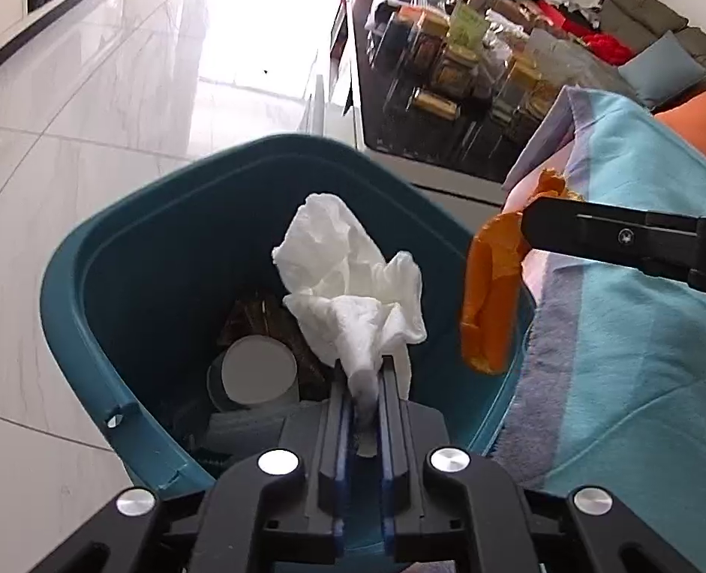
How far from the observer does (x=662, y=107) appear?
5.401ft

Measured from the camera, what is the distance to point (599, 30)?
2112 mm

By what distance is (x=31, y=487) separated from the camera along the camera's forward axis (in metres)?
0.575

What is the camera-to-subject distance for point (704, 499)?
11.5 cm

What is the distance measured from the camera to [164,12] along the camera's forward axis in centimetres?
166.8

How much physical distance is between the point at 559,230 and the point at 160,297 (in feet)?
0.653

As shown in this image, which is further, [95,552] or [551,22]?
[551,22]

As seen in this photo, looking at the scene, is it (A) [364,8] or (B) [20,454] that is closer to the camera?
(B) [20,454]

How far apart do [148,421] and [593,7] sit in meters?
3.105

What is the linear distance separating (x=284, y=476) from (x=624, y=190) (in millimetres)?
261

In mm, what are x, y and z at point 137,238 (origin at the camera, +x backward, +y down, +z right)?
(-196, -21, -99)

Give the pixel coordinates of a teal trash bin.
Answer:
(118, 250)

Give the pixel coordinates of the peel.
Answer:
[489, 295]

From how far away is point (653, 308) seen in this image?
0.561 feet

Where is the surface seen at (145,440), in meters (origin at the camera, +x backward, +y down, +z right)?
(-0.130, 0.050, -0.065)

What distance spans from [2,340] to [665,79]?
2523 millimetres

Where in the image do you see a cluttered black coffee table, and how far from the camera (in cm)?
(455,85), 91.8 cm

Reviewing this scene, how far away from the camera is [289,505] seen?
73mm

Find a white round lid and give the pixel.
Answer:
[258, 370]

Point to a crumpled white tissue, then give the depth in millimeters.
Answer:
[349,286], 135 millimeters

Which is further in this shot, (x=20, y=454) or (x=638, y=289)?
(x=20, y=454)

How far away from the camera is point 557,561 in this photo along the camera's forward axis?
0.207 ft
